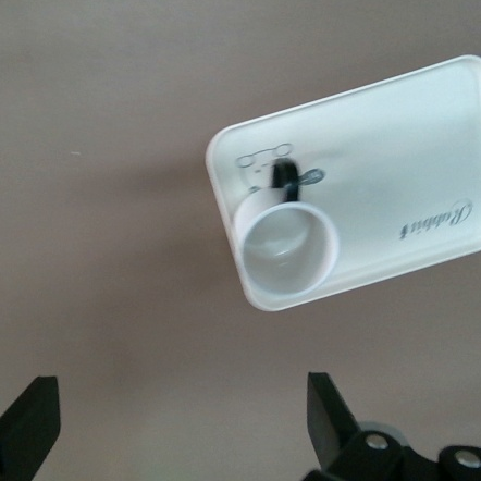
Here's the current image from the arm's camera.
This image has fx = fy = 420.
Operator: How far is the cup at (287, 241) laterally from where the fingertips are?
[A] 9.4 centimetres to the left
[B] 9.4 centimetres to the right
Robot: B
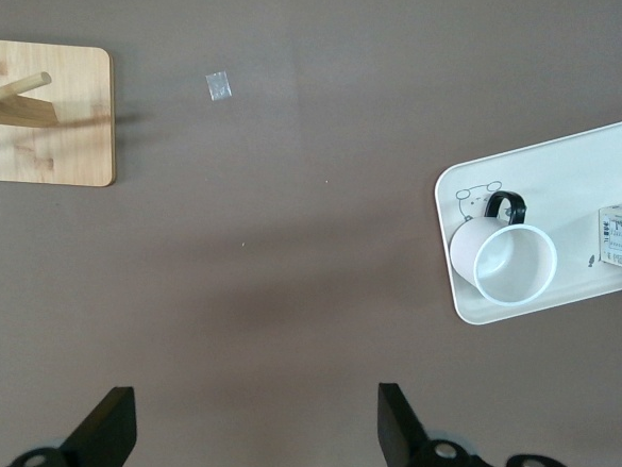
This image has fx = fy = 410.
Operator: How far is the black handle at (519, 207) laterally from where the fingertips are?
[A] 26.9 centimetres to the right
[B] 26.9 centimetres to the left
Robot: A
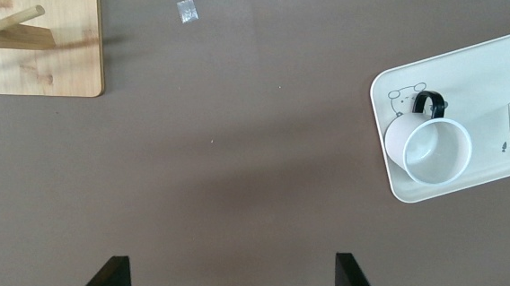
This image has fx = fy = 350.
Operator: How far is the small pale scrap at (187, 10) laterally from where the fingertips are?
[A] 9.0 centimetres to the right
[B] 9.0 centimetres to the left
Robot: B
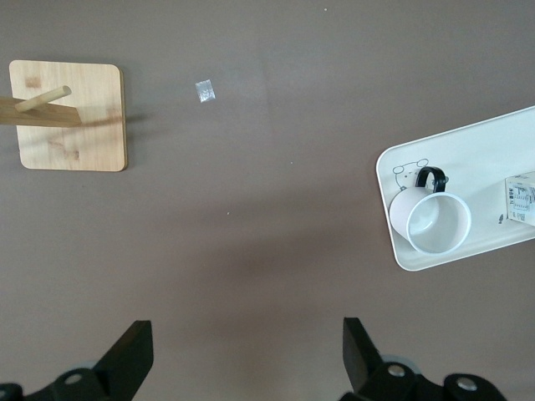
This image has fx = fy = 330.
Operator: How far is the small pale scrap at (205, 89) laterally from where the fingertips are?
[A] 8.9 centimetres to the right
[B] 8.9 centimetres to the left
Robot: B
